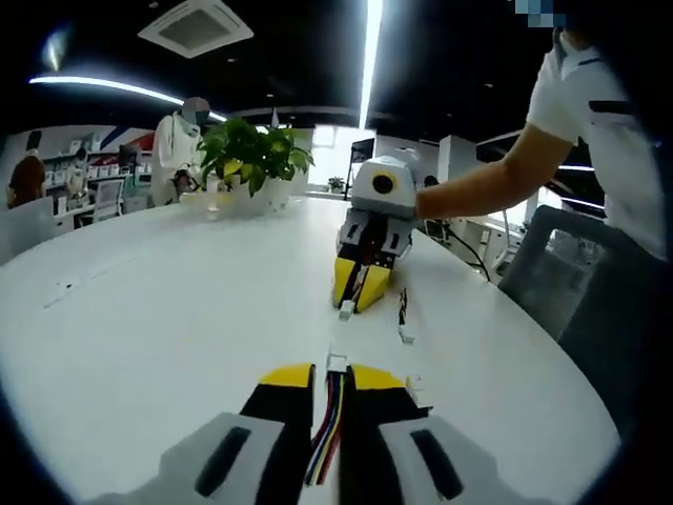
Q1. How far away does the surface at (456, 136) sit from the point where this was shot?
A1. Approx. 396.8 centimeters.

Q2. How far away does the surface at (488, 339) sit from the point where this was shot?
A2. Approx. 15.8 centimeters.

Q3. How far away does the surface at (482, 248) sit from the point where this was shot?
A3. Approx. 314.9 centimeters.

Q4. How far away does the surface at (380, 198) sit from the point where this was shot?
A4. Approx. 24.4 centimeters.

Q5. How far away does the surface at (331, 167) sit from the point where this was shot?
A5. Approx. 525.7 centimeters.

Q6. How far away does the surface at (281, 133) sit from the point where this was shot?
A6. Approx. 55.7 centimeters.

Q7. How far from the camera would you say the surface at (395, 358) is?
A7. Approx. 13.9 centimeters.

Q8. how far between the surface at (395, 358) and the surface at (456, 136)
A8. Approx. 561.7 centimeters.

